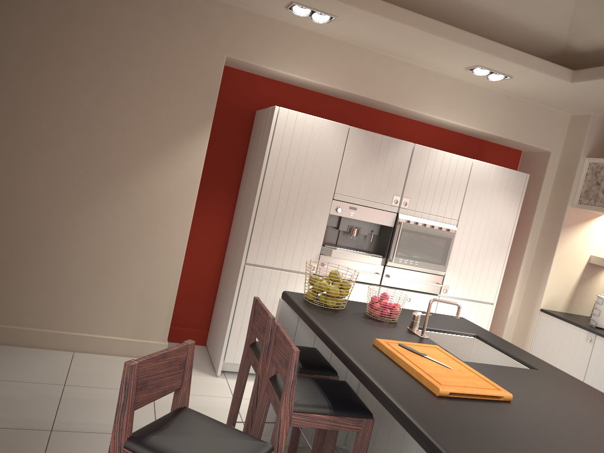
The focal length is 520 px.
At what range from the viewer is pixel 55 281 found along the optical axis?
4.12 metres

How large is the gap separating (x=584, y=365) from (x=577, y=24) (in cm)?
291

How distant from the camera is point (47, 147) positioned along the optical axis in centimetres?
396

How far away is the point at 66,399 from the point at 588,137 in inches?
201

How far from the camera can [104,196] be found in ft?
13.6

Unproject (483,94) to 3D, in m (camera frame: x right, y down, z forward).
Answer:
(1.74, -1.24, 5.02)

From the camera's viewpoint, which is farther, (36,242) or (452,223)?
(452,223)

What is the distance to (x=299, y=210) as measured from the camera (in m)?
4.32

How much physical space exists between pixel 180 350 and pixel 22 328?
2.69 meters

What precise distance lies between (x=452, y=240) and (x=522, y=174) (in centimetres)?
95

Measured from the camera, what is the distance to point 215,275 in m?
4.94

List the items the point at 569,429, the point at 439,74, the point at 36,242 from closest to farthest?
the point at 569,429
the point at 36,242
the point at 439,74

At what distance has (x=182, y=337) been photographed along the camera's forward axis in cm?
491

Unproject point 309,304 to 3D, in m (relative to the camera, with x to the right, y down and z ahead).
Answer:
(0.05, 0.49, 3.14)

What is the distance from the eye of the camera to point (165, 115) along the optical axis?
165 inches

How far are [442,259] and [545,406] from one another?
2.58 metres

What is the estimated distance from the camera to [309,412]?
7.69 feet

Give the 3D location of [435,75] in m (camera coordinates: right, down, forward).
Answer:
(1.23, -1.37, 4.84)

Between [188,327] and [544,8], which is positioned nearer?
[544,8]

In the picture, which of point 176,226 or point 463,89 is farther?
point 463,89

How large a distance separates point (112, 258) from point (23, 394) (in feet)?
3.94

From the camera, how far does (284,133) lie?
4.19m

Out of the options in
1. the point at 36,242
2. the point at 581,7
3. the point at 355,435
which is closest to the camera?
the point at 355,435
